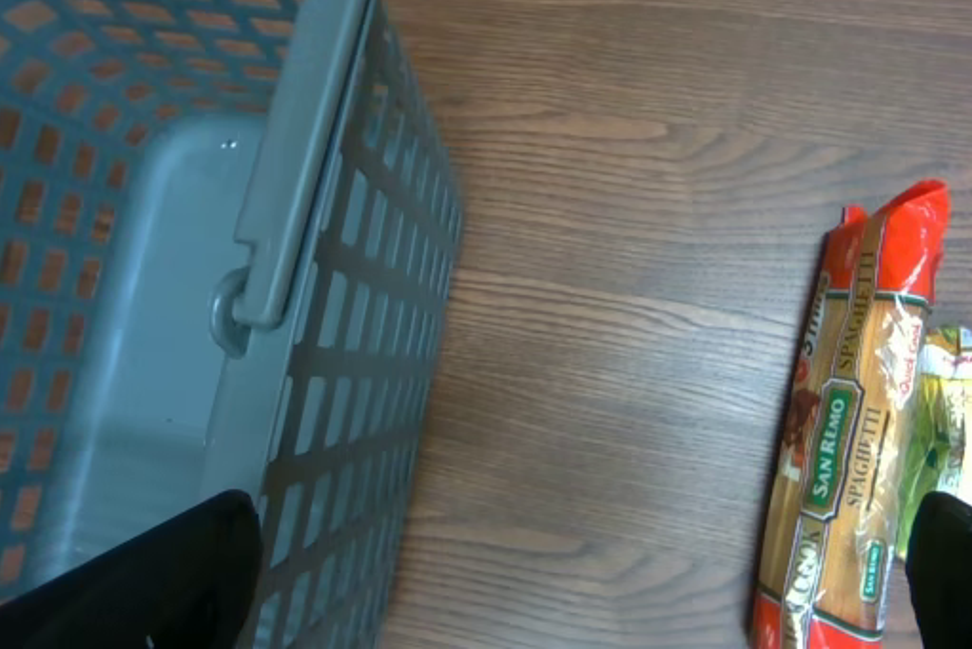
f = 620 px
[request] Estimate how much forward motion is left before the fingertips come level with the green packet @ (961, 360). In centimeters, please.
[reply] ~22.6 centimeters
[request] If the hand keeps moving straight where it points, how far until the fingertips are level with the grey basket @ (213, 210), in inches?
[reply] ~14.1 inches
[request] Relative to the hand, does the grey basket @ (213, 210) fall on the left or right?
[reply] left
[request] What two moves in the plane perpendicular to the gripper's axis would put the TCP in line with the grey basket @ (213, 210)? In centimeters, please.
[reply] left by 26.1 centimeters, down by 5.9 centimeters
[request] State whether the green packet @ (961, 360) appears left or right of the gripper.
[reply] right
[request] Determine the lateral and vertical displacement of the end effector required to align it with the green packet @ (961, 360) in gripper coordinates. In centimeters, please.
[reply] right by 21.7 centimeters, down by 10.5 centimeters
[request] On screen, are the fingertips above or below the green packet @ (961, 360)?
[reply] below
